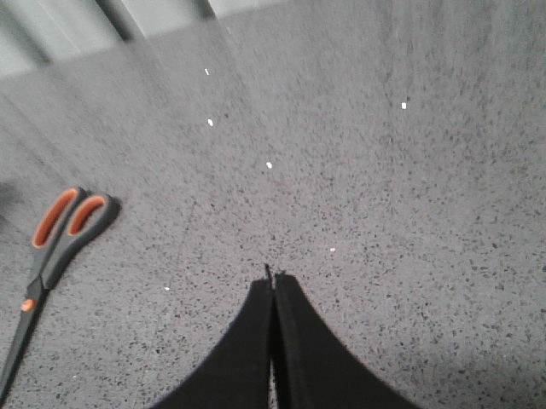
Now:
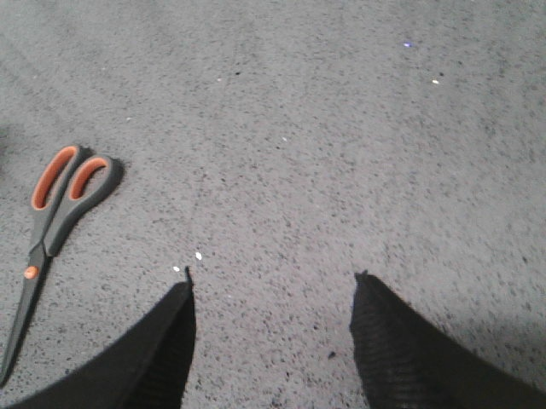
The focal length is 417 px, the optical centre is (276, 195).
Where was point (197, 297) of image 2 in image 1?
[186, 312]
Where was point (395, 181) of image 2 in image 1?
[370, 190]
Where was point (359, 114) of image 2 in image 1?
[336, 138]
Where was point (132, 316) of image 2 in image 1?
[123, 336]
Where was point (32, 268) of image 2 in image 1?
[29, 301]
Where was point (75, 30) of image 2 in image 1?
[81, 94]
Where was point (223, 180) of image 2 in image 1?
[212, 205]
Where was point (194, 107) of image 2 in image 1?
[187, 146]
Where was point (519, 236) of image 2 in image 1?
[488, 226]
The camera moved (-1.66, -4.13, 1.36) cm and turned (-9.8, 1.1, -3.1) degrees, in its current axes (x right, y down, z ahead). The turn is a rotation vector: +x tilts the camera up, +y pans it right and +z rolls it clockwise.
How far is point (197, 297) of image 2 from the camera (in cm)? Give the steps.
In image 1: (186, 312)
Lens distortion: small
With the camera's turn undone = (186, 312) rotated by (9.8, -1.1, 3.1) degrees = (176, 233)
Shift in y = 233 - 297 = -64 px
Pixels from centre = 233 - 195 = 38 px
Depth = (focal length * move down - pixels from centre * move ahead) / shift = (417 * (-4.13) - 38 * 1.36) / (-64) = (-1722.21 - 51.68) / (-64) = -1773.89 / (-64) = 27.7 cm
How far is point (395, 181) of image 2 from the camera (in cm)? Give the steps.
In image 1: (370, 190)
Lens distortion: small
With the camera's turn undone = (370, 190) rotated by (9.8, -1.1, 3.1) degrees = (365, 123)
Shift in y = 123 - 181 = -58 px
Pixels from centre = 123 - 195 = -72 px
Depth = (focal length * move down - pixels from centre * move ahead) / shift = (417 * (-4.13) - (-72) * 1.36) / (-58) = (-1722.21 - (-97.92)) / (-58) = -1624.29 / (-58) = 28.0 cm
